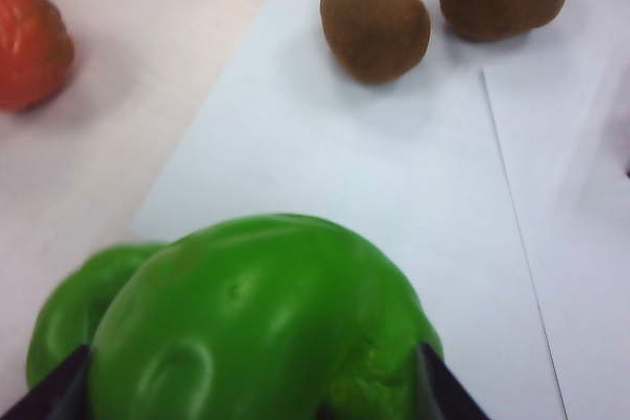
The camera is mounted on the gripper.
Going 3 cm along the direction the fingers point: short of the table apple @ (72, 310) still? Yes.
Sideways move to line up with the table apple @ (72, 310), please. [centimeters] 7.7 cm to the left.
In the wrist image, what vertical offset does the held apple @ (261, 324) have from the end effector's pointing axis, in centimeters? 1.7 cm up.
Looking at the image, how far left or right of the fingertips is the held apple @ (261, 324), in centimeters? 0.3 cm to the right.
How far away from the viewer does the held apple @ (261, 324) sit, in centimeters? 8.1 cm.
